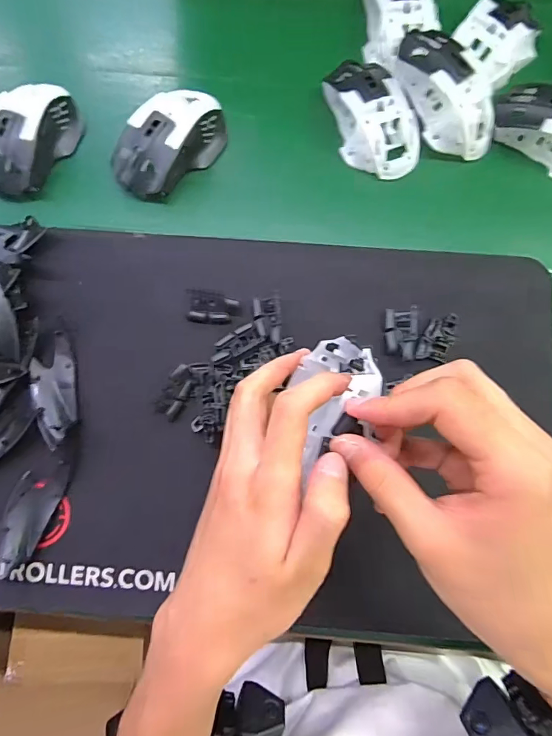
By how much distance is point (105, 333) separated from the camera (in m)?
0.362

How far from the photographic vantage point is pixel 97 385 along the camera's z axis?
355 mm

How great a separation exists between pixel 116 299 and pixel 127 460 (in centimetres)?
13.3

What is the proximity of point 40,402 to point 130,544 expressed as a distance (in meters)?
0.131

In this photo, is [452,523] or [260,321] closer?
[452,523]

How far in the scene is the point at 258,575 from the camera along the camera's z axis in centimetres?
21.0

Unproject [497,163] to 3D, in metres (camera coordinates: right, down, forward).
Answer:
(0.203, -0.188, 0.399)

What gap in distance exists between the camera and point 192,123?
36.9 centimetres

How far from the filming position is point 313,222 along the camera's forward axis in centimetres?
41.7

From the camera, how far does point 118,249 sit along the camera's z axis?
36.6cm

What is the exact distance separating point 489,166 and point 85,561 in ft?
1.581

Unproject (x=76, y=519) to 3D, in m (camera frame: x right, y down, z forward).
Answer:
(-0.156, 0.118, 0.341)

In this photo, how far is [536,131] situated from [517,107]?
2.7 centimetres

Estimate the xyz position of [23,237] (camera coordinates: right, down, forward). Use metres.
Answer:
(-0.209, -0.108, 0.359)

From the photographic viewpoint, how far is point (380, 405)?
0.204 m

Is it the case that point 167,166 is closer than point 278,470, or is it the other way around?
point 278,470

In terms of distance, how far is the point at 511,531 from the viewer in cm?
17.6

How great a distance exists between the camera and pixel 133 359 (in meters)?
0.364

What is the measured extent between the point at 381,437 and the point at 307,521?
6.1 centimetres

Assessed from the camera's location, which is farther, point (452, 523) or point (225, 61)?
point (225, 61)

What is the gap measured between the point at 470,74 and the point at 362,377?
11.90 inches

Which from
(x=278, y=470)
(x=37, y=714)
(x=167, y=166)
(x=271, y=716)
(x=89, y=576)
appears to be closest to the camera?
(x=278, y=470)

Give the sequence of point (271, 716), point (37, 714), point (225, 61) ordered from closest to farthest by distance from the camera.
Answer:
1. point (271, 716)
2. point (37, 714)
3. point (225, 61)
